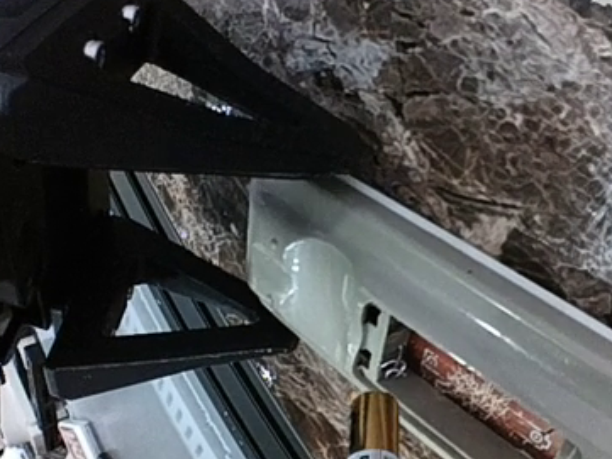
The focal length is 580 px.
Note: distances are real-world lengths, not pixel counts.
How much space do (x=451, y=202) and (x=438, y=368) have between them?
38mm

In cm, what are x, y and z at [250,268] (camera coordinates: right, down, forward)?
(-1.5, 1.1, 16.0)

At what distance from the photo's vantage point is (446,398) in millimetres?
128

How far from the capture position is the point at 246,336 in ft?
0.56

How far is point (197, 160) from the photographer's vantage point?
0.382ft

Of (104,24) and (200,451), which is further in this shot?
(200,451)

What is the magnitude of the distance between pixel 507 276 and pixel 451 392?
0.114 feet

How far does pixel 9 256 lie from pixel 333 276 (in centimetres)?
7.6

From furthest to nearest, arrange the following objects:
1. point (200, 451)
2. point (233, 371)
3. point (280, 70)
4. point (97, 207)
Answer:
point (200, 451) → point (233, 371) → point (97, 207) → point (280, 70)

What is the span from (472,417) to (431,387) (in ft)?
0.04

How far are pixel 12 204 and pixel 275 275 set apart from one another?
2.68 inches

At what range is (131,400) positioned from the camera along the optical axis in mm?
384

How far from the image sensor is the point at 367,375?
0.13m

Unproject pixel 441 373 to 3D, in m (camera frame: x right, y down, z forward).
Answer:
(0.030, 0.033, 0.127)

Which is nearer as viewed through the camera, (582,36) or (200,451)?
(582,36)

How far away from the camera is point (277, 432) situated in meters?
0.23

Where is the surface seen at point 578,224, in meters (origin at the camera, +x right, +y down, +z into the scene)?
(0.052, -0.001, 0.102)

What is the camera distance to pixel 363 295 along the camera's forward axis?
12.5 centimetres

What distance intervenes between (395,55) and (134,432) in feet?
1.22

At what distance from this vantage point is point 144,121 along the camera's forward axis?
109mm

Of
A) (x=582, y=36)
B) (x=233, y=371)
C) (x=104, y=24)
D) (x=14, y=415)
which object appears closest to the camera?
(x=582, y=36)

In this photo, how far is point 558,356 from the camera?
0.306ft

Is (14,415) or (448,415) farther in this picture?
(14,415)
